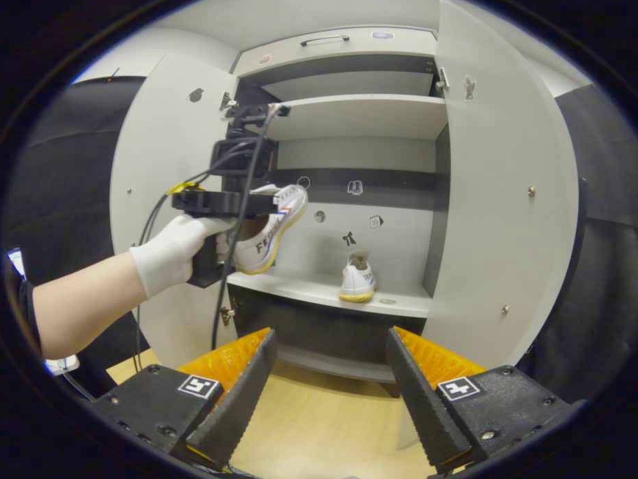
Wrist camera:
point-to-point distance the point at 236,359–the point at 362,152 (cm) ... 63.5
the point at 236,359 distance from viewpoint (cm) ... 10.1
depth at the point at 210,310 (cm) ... 44.8
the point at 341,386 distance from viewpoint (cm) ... 48.2
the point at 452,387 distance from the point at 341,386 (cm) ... 57.8
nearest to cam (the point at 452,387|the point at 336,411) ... point at 452,387
